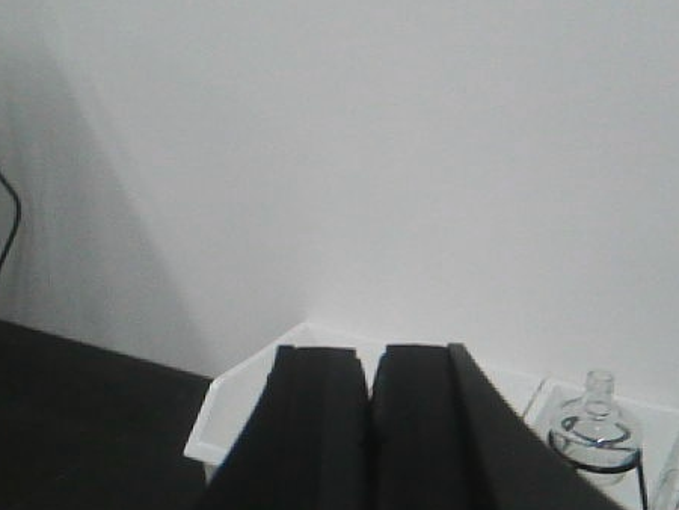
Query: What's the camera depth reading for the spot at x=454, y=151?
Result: 82.7 centimeters
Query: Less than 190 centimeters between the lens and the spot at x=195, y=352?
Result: Yes
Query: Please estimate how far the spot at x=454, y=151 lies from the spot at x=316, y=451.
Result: 75.9 centimeters
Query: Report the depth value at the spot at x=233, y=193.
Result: 99.0 centimeters
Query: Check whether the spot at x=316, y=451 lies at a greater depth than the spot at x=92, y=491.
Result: No
